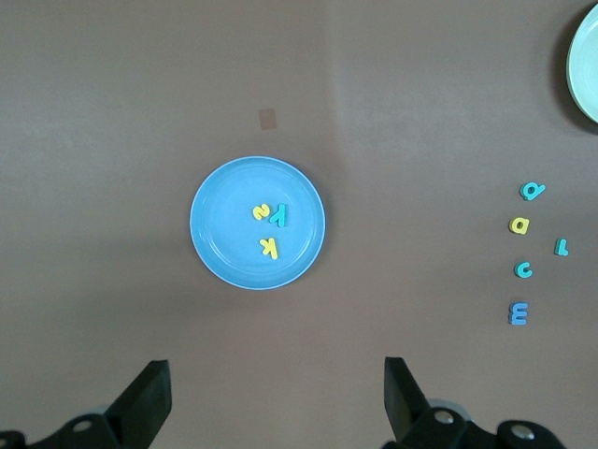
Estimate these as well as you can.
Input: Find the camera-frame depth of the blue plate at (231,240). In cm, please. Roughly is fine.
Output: 55
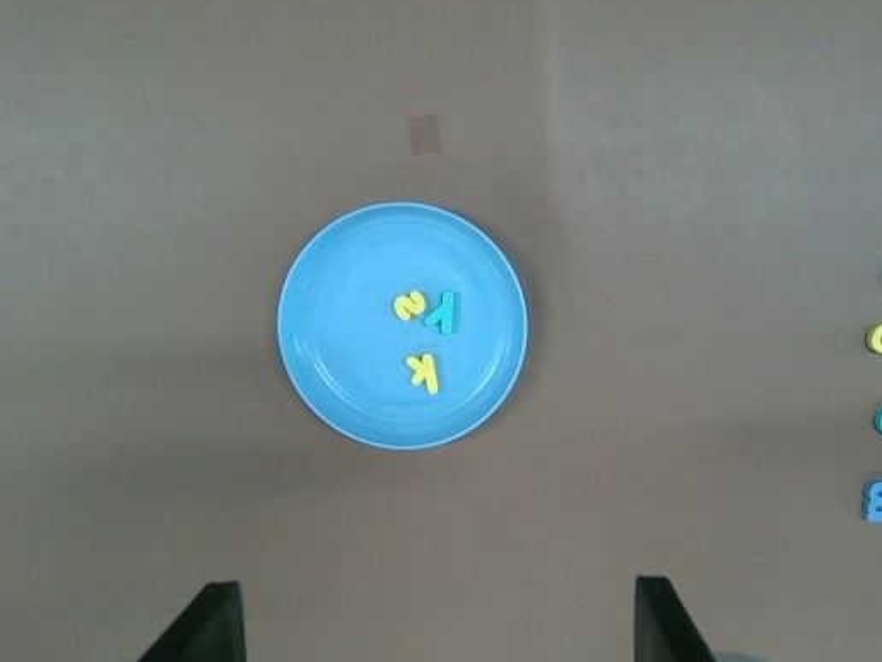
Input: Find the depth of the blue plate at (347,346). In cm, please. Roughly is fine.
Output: 55
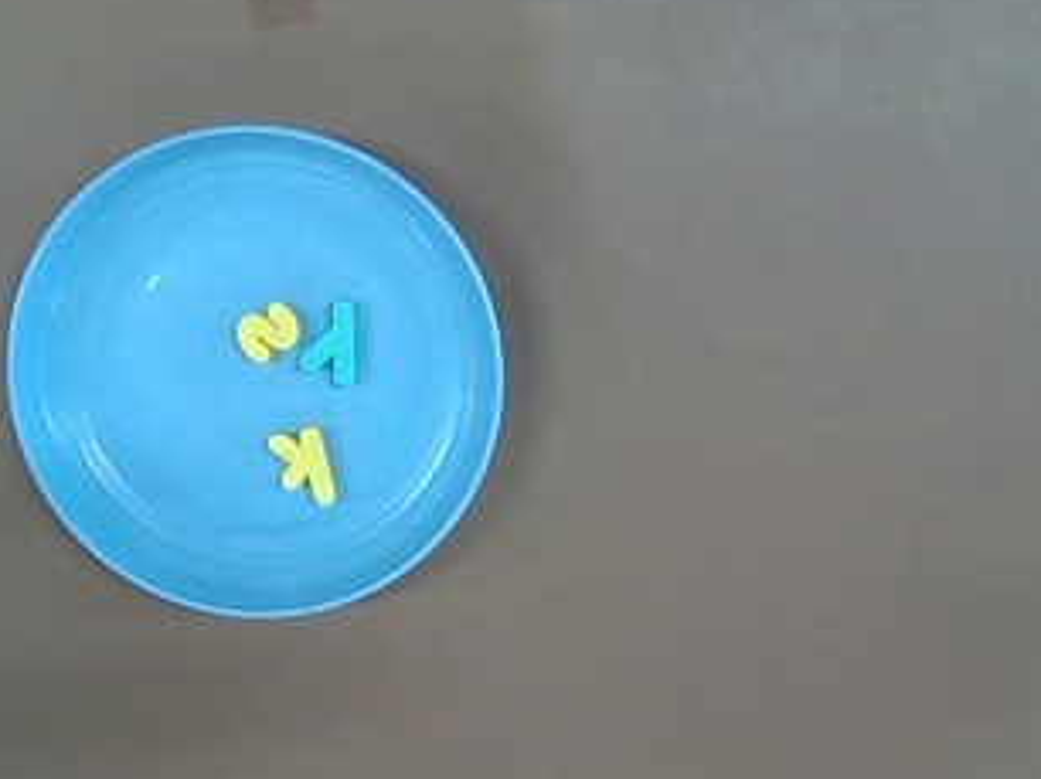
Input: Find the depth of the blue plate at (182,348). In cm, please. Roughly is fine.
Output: 54
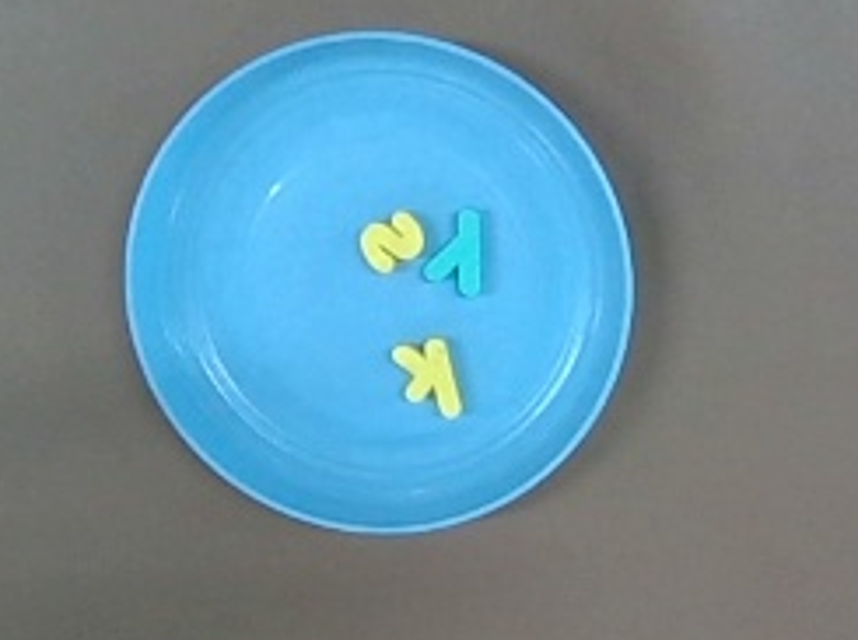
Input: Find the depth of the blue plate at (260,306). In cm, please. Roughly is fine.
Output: 55
